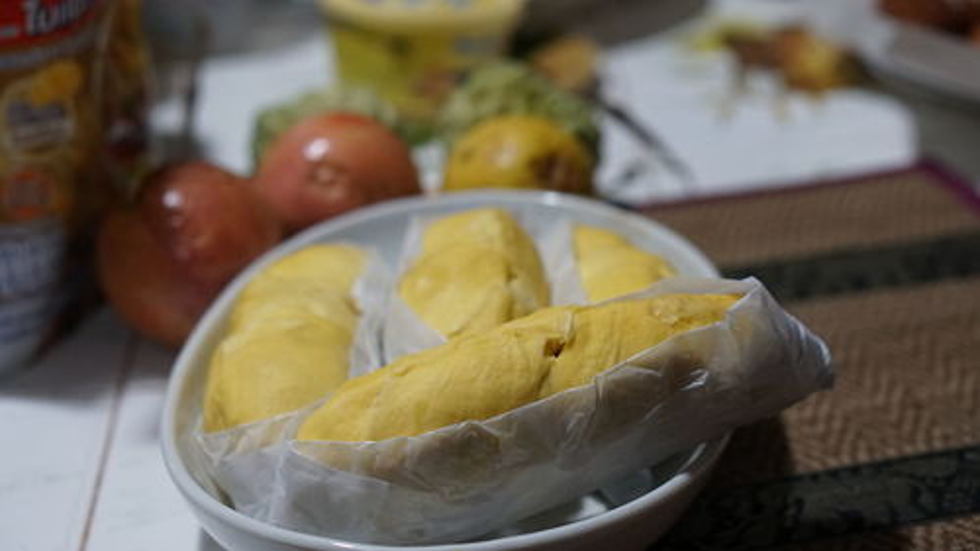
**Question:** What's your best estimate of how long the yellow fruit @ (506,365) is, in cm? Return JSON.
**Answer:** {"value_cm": 16.5}

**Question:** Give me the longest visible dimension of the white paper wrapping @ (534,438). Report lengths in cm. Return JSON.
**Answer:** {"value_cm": 22.0}

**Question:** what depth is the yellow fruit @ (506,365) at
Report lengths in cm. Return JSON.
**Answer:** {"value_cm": 56.3}

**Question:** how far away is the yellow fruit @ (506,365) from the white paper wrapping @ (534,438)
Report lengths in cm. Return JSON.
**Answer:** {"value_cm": 2.8}

